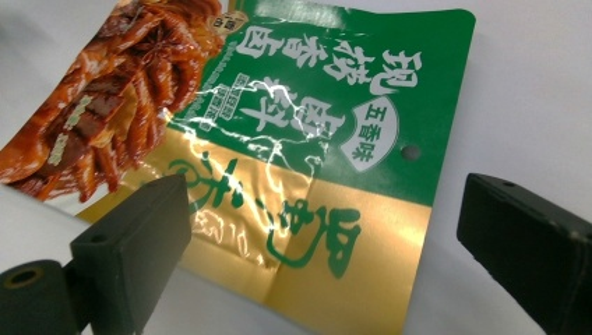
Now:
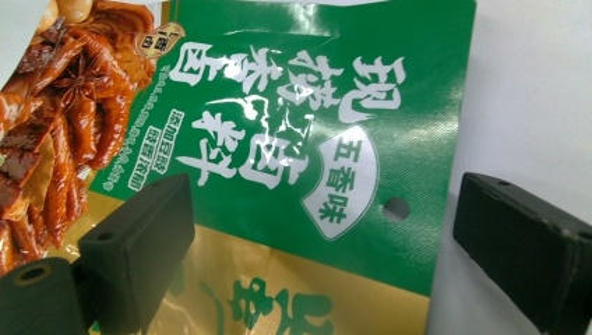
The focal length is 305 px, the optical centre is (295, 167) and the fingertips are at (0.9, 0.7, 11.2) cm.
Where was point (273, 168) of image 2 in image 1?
[317, 122]
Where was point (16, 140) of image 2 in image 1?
[101, 86]
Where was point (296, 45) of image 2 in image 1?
[339, 37]
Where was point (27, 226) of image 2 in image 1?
[109, 152]
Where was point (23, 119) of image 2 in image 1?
[107, 71]
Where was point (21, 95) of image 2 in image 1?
[101, 54]
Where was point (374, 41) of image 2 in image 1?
[399, 39]
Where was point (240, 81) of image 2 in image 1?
[295, 58]
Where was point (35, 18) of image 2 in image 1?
out of view
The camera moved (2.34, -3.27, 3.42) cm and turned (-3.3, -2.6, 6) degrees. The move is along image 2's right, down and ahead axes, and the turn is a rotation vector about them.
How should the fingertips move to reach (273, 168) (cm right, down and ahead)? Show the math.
Same point in image 1: (317, 122)
Lens distortion: small
Corrected for the turn = (317, 122) rotated by (3.3, 2.6, -6) degrees = (325, 101)
Shift in y = 101 - 168 = -67 px
Pixels from centre = 101 - 167 = -66 px
Depth = (focal length * move down - pixels from centre * move ahead) / shift = (305 * (-3.27) - (-66) * 3.42) / (-67) = (-997.35 - (-225.72)) / (-67) = -771.63 / (-67) = 11.5 cm
Right of the camera = (x - centre x) * depth / focal length = (273 - 295) * 11.5 / 305 = -0.8 cm
Down from the camera = (y - centre y) * depth / focal length = (168 - 167) * 11.5 / 305 = 0.0 cm
Offset = (right, down, depth) - fingertips = (-0.8, 0.0, 11.5) - (0.9, 0.7, 11.2) = (-1.7, -0.7, 0.3) cm
Between the fingers? yes
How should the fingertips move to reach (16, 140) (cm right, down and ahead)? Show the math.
Same point in image 1: (101, 86)
Lens distortion: small
Corrected for the turn = (101, 86) rotated by (3.3, 2.6, -6) degrees = (109, 89)
Shift in x = 109 - 16 = 93 px
Pixels from centre = 109 - 295 = -186 px
Depth = (focal length * move right - pixels from centre * move ahead) / shift = (305 * 2.34 - (-186) * 3.42) / 93 = (713.7 - (-636.12)) / 93 = 1349.82 / 93 = 14.5 cm
Right of the camera = (x - centre x) * depth / focal length = (16 - 295) * 14.5 / 305 = -13.3 cm
Down from the camera = (y - centre y) * depth / focal length = (140 - 167) * 14.5 / 305 = -1.3 cm
Offset = (right, down, depth) - fingertips = (-13.3, -1.3, 14.5) - (0.9, 0.7, 11.2) = (-14.2, -2.0, 3.3) cm
Between the fingers? no
